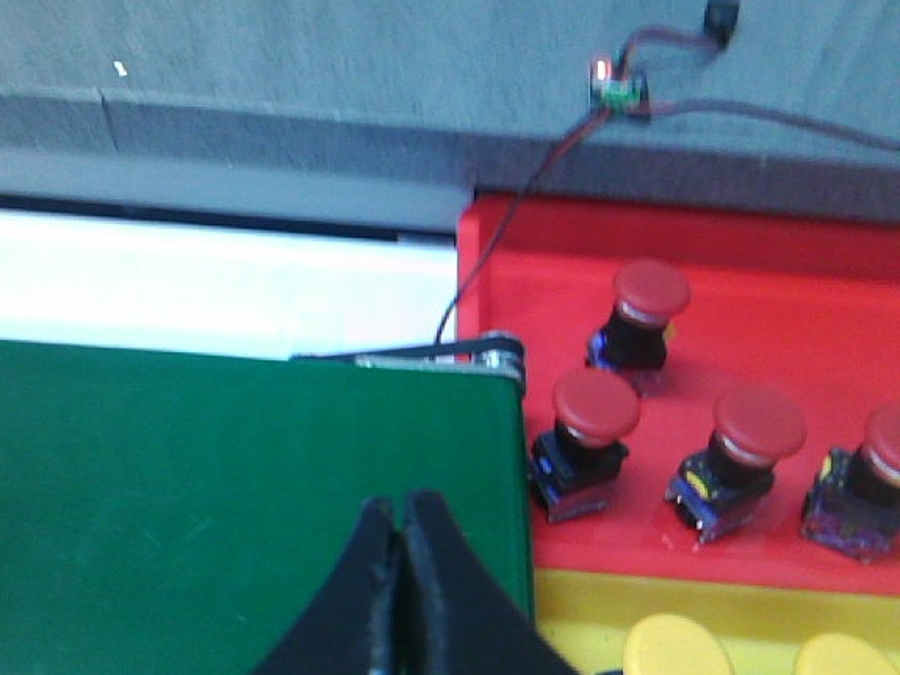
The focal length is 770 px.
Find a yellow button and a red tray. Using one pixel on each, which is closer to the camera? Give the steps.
Yellow button: at (675, 664), depth ~ 27.0 cm
Red tray: at (794, 312), depth ~ 50.5 cm
Depths: 27.0 < 50.5
Closer to the camera: yellow button
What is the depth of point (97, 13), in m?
0.518
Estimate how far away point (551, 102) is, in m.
0.483
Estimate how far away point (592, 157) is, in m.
0.463
